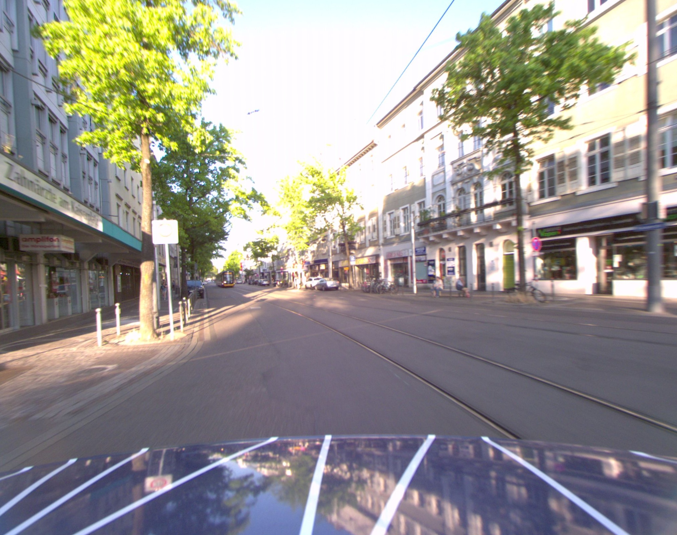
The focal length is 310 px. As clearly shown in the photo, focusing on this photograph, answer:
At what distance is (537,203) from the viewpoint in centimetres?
1762

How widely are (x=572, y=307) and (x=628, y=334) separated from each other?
5752 mm

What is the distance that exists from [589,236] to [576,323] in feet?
27.7

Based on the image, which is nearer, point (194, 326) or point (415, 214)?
point (194, 326)

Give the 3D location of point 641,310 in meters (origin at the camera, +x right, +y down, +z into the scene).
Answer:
(10.80, 1.57, 11.19)

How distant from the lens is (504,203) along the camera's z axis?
18.3m

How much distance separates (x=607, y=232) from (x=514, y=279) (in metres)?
5.35

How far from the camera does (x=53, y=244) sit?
9400mm

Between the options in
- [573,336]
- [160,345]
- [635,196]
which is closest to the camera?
[573,336]

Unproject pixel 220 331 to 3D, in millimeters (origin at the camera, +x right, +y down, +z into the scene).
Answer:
(-3952, 2156, 9993)

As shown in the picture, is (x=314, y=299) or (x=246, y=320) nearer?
(x=246, y=320)

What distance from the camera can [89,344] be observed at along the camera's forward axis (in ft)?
26.3

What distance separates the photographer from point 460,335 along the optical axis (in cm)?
800

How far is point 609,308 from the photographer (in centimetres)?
1210

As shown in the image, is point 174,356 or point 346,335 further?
point 346,335

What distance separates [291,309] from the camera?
15.8m

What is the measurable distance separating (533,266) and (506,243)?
2520 millimetres

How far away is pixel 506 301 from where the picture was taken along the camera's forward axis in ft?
48.8

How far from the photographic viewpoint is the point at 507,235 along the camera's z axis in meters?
19.4

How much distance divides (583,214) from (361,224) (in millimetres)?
23074

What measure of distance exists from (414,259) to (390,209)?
974cm

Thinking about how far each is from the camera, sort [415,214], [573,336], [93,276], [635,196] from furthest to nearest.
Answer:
[415,214]
[93,276]
[635,196]
[573,336]

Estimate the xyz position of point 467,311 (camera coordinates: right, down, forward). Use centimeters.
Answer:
(557, 191, 1329)
